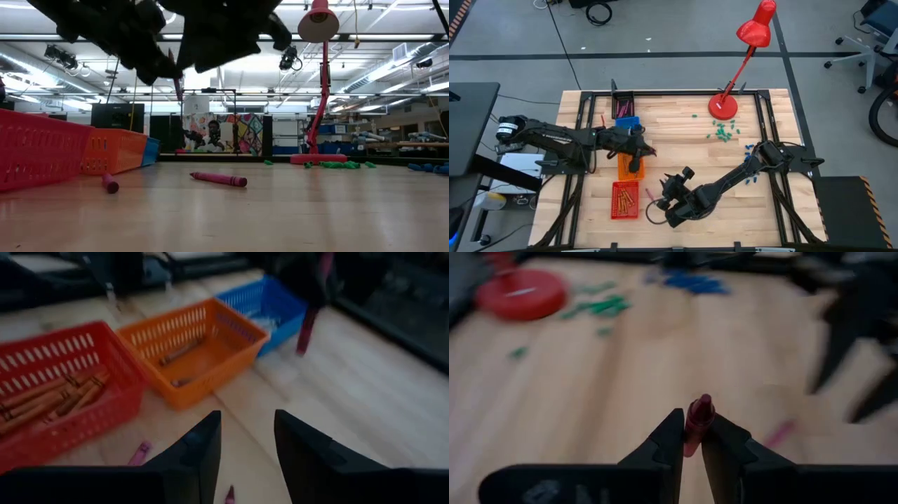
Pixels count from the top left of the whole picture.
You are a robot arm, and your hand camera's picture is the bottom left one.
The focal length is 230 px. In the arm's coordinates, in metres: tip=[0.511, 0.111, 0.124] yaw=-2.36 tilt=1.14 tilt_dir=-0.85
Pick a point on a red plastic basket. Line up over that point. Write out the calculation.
Red plastic basket: pixel (49, 403)
Where the gripper would land: (217, 500)
Offset right in the picture ≈ -0.174 m
Offset up in the picture ≈ 0.076 m
Picture right, in the arm's axes = (cos(yaw), sin(yaw)) = (cos(-2.36), sin(-2.36)) = (-0.710, -0.704)
Picture up, in the arm's axes = (-sin(yaw), cos(yaw)) = (0.704, -0.710)
Move = offset right · picture right + offset up · picture up = -0.174 · (-0.710, -0.704) + 0.076 · (0.704, -0.710) = (0.177, 0.069) m
New position = tip + move = (0.511, 0.111) + (0.177, 0.069) = (0.688, 0.180) m
Length of the move = √(0.177² + 0.069²) = 0.190 m
Lined up before moving (within 0.02 m)? 0.190 ≥ 0.02, so no
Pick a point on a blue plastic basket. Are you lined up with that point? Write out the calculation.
Blue plastic basket: pixel (270, 304)
Where the gripper would land: (217, 500)
Offset right in the picture ≈ 0.086 m
Offset up in the picture ≈ 0.340 m
Picture right, in the arm's axes = (cos(yaw), sin(yaw)) = (cos(-2.36), sin(-2.36)) = (-0.710, -0.704)
Picture up, in the arm's axes = (-sin(yaw), cos(yaw)) = (0.704, -0.710)
Move = offset right · picture right + offset up · picture up = 0.086 · (-0.710, -0.704) + 0.340 · (0.704, -0.710) = (0.178, -0.302) m
New position = tip + move = (0.511, 0.111) + (0.178, -0.302) = (0.689, -0.191) m
Length of the move = √(0.178² + (-0.302)²) = 0.351 m
Lined up (within 0.02 m)? 0.351 ≥ 0.02, so no
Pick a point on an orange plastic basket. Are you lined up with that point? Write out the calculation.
Orange plastic basket: pixel (193, 350)
Where the gripper would land: (217, 500)
Offset right in the picture ≈ -0.042 m
Offset up in the picture ≈ 0.197 m
Picture right, in the arm's axes = (cos(yaw), sin(yaw)) = (cos(-2.36), sin(-2.36)) = (-0.710, -0.704)
Picture up, in the arm's axes = (-sin(yaw), cos(yaw)) = (0.704, -0.710)
Move = offset right · picture right + offset up · picture up = -0.042 · (-0.710, -0.704) + 0.197 · (0.704, -0.710) = (0.169, -0.110) m
New position = tip + move = (0.511, 0.111) + (0.169, -0.110) = (0.680, 0.001) m
Length of the move = √(0.169² + (-0.110)²) = 0.202 m
Lined up (within 0.02 m)? 0.202 ≥ 0.02, so no
